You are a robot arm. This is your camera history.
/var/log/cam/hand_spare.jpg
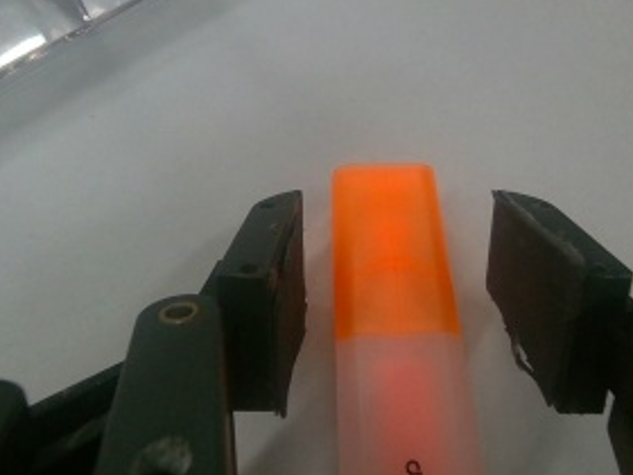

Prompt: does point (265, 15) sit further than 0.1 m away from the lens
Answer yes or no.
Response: yes

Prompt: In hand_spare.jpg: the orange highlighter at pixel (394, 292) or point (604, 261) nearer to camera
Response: point (604, 261)

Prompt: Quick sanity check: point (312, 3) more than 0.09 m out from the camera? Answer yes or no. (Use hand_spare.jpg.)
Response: yes

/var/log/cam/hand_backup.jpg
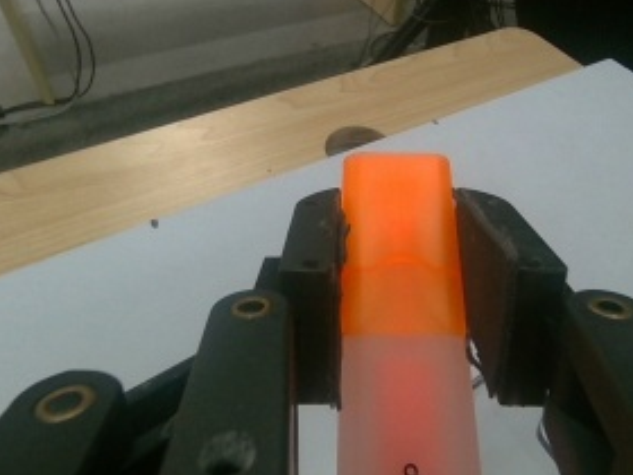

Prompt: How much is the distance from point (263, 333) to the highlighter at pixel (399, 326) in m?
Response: 0.024

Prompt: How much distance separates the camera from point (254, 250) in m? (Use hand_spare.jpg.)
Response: 0.078

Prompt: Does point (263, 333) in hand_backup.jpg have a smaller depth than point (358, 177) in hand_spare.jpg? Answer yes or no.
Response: yes

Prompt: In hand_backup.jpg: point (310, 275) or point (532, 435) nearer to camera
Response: point (310, 275)

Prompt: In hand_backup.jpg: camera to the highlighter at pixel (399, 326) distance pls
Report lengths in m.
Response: 0.079

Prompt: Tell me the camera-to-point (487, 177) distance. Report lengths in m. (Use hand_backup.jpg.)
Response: 0.313

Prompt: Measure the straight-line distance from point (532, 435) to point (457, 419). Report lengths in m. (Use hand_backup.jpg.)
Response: 0.171

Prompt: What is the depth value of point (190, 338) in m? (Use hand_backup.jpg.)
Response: 0.238

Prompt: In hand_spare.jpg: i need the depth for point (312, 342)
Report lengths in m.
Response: 0.108

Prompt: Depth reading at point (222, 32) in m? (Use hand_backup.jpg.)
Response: 1.702

